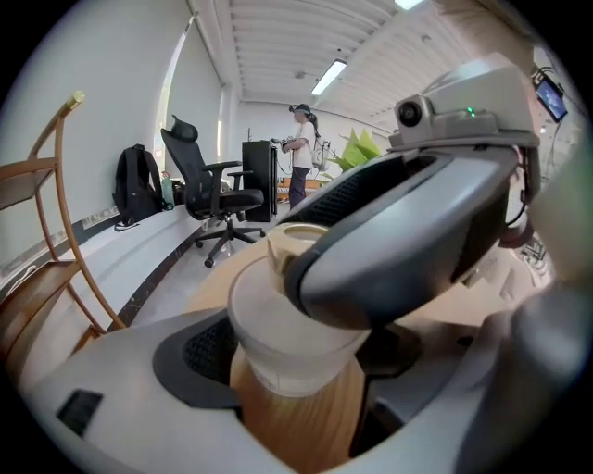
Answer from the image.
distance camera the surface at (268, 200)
1872 millimeters
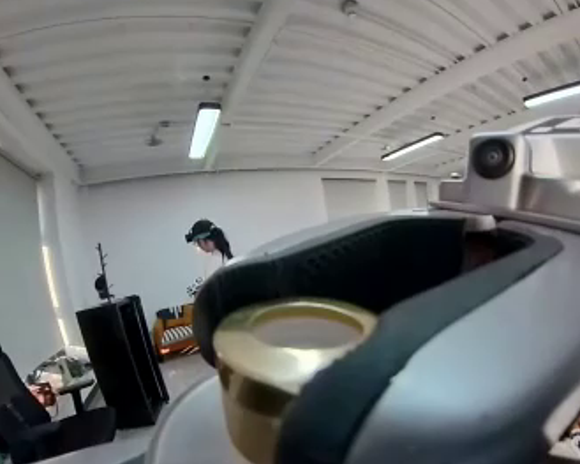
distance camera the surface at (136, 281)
3637 millimeters
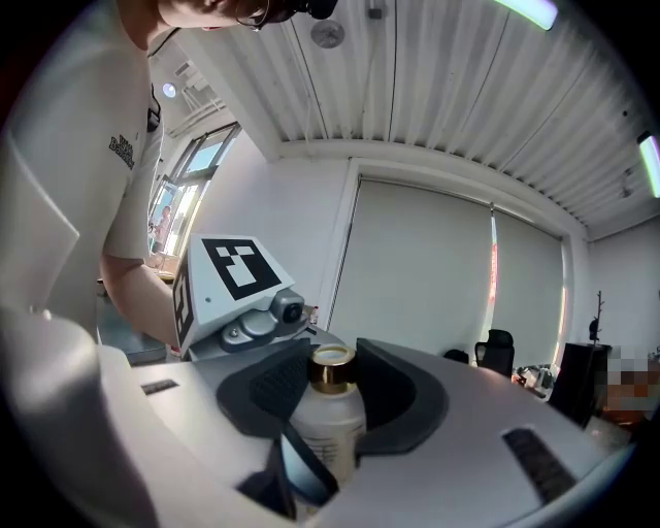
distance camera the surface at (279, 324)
116 millimeters
